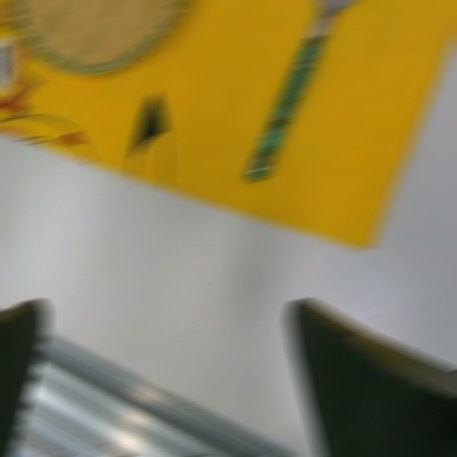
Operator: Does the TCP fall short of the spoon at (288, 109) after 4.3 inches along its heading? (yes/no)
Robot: Yes.
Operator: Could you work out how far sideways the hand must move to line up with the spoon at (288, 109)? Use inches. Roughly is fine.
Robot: right 4
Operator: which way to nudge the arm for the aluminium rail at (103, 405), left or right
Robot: left
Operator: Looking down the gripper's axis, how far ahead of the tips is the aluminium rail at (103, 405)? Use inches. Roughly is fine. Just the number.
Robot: 2
